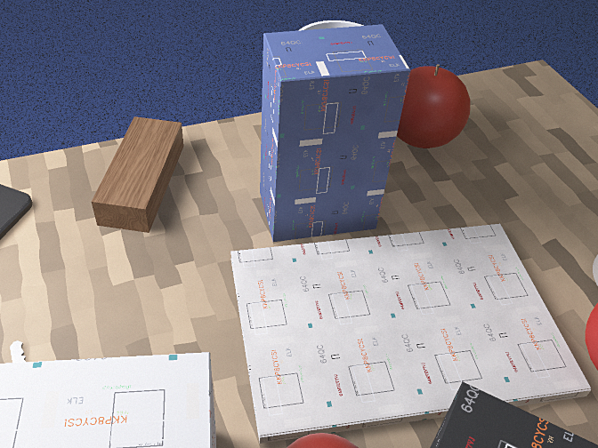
Quick one: depth of the book @ (393, 330)? I need it in inches. Digits only.
Answer:
18.1
Need depth of the block @ (139, 175) from the camera. I need it in inches. Digits only.
Answer:
20.7
Which is the more faraway one, the box @ (328, 128) or the spot at pixel (529, 85)?
Answer:
spot at pixel (529, 85)
Estimate the distance between the camera and the spot at pixel (412, 403). I need it in inches. Digits only.
Answer:
16.6
Give me the direct distance from the spot at pixel (314, 215) to the block @ (139, 175). I need it in inches. Digits only.
Answer:
5.9
Along the viewing direction, how far away is the spot at pixel (493, 227)? I need it in inches. Digits only.
Answer:
21.1
